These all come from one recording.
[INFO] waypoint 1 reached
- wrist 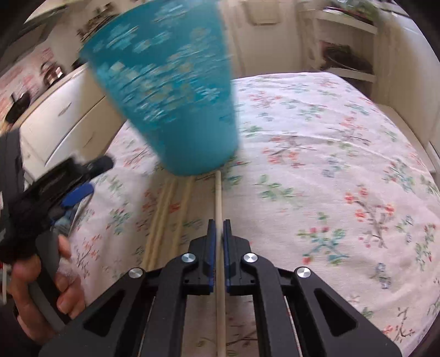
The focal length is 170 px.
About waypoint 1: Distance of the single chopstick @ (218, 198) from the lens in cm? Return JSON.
{"estimate_cm": 13.9}
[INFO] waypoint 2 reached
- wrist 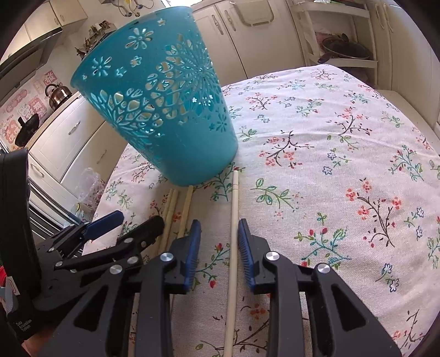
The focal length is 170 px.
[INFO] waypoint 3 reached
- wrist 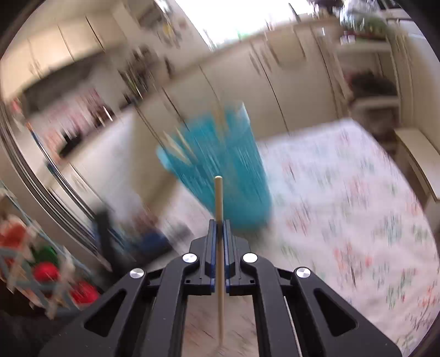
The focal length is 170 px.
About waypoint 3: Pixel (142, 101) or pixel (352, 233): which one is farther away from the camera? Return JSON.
{"estimate": "pixel (142, 101)"}
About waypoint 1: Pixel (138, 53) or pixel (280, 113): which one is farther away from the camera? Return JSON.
{"estimate": "pixel (280, 113)"}
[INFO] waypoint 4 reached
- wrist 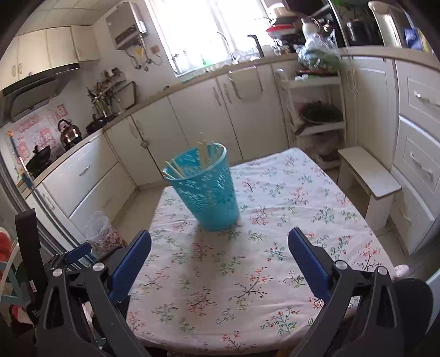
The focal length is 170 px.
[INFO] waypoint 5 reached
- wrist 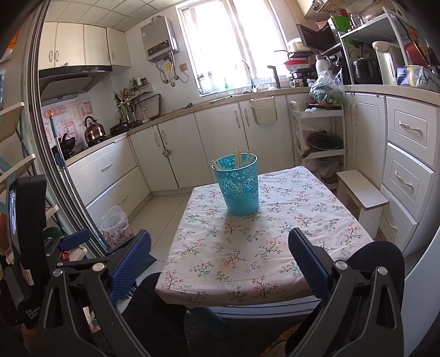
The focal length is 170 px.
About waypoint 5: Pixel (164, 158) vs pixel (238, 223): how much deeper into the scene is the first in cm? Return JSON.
{"estimate_cm": 110.2}
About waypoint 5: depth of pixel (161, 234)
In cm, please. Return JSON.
{"estimate_cm": 109.4}
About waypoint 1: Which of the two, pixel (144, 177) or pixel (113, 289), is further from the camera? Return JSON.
{"estimate": "pixel (144, 177)"}
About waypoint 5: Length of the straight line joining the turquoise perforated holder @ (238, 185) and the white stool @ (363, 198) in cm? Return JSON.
{"estimate_cm": 63.0}
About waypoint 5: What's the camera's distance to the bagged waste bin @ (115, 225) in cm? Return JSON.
{"estimate_cm": 92.9}
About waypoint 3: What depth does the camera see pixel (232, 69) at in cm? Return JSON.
{"estimate_cm": 89.8}
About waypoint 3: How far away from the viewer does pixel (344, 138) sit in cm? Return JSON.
{"estimate_cm": 27.3}
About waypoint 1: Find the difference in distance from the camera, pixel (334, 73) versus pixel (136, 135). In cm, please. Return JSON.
{"estimate_cm": 22.0}
